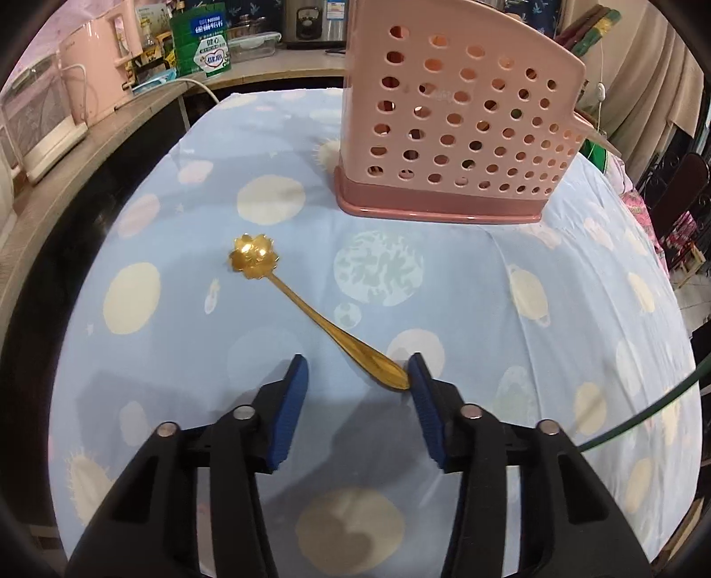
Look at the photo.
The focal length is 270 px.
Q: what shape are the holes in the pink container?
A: The holes are round.
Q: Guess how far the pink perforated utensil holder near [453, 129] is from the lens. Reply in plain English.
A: Measured from the camera, the pink perforated utensil holder near [453, 129] is 0.126 m away.
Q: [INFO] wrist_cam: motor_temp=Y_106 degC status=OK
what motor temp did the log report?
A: Y_106 degC
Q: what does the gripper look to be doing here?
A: Picking up or placing a utensil
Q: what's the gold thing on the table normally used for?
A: It's a spoon, normally used for stirring or scooping food and drinks.
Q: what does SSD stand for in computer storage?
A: Solid-state drive
